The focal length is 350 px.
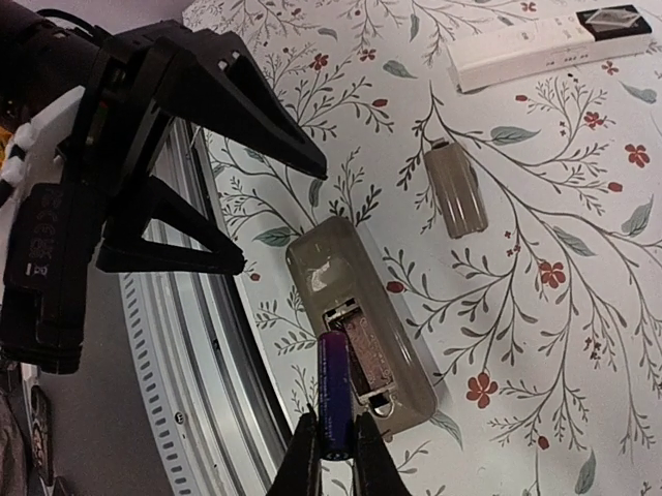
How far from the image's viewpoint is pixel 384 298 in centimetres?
19.1

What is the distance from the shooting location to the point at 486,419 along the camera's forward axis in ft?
0.53

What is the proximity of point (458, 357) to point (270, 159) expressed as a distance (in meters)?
0.20

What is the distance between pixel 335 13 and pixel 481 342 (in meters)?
0.31

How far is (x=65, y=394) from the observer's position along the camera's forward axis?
357mm

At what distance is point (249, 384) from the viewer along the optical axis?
0.775ft

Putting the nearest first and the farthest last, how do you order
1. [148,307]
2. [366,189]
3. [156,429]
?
[366,189] → [156,429] → [148,307]

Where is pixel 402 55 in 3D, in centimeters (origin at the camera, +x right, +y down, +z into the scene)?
(5.4, -14.7, 24.2)

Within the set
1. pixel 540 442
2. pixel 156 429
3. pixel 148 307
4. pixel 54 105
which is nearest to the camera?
pixel 54 105

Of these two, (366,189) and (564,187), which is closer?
(564,187)

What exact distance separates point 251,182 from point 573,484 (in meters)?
0.30

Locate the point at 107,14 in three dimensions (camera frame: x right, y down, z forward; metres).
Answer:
(-0.391, -0.401, 0.435)

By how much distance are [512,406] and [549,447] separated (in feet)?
0.11

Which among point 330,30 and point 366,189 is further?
point 330,30

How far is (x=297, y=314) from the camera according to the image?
229mm

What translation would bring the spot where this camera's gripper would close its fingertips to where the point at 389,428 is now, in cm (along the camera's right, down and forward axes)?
(2.8, 4.3, 7.2)

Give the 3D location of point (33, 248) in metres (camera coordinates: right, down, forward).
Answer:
(-0.072, 0.001, 0.064)

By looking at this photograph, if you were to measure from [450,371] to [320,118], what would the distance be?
0.661 feet

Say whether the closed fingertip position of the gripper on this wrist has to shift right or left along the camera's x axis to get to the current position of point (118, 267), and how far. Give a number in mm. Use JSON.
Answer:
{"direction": "left", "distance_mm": 106}

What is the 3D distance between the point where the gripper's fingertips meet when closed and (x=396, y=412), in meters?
0.09

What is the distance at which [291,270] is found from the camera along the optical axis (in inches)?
8.61

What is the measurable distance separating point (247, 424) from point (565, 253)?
0.23 metres

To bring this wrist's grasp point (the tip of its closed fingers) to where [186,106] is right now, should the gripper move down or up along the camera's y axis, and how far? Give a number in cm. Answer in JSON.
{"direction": "up", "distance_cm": 10.0}

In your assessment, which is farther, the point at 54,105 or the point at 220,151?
the point at 220,151

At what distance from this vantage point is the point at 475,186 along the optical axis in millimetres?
191

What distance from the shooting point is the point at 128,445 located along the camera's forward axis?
0.907ft

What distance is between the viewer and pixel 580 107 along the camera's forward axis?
0.17m
